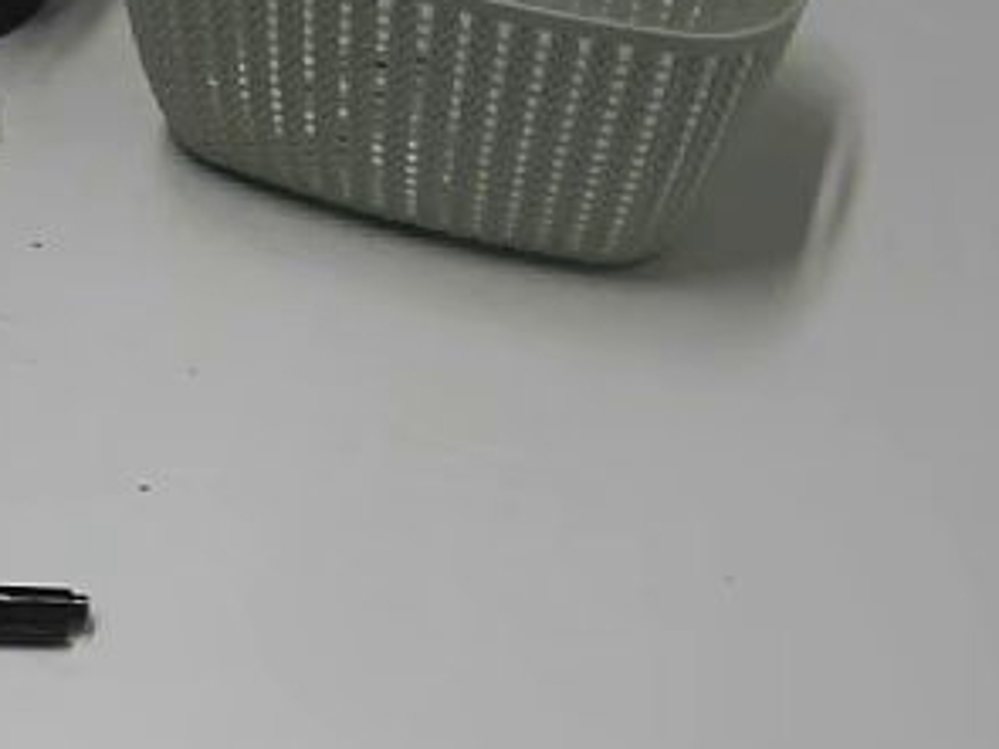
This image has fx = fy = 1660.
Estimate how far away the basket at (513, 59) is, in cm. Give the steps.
Physical span ≈ 18.2 cm
Edge pixels: (147, 67), (770, 67)
Span in pixels = 770 - 147 = 623 px
Distance = focal length × physical span / span in pixels = 1660 × 18.2 / 623 = 48.5 cm
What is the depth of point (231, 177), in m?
0.53
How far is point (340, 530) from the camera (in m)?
0.44
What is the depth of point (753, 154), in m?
0.55
